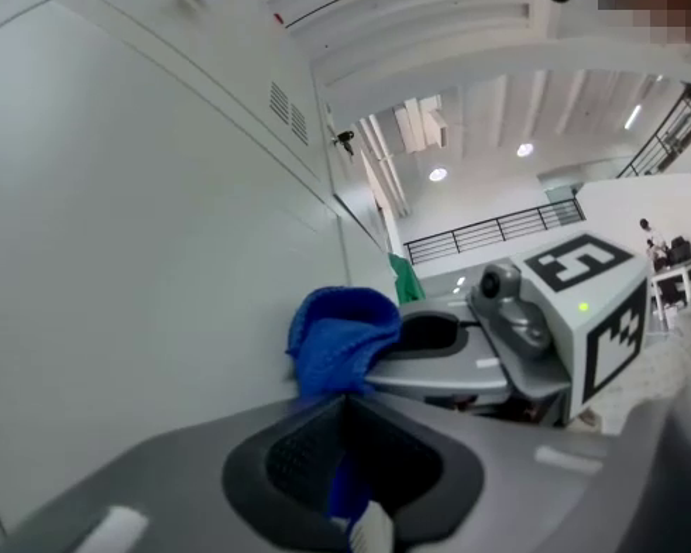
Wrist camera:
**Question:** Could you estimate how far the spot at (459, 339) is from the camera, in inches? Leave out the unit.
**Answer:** 4.6

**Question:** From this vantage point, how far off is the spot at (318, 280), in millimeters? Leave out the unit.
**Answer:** 170

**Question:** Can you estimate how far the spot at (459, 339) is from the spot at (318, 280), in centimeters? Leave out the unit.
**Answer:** 11.1

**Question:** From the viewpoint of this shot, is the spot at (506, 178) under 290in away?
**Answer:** yep

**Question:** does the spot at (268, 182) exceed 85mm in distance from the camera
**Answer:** yep

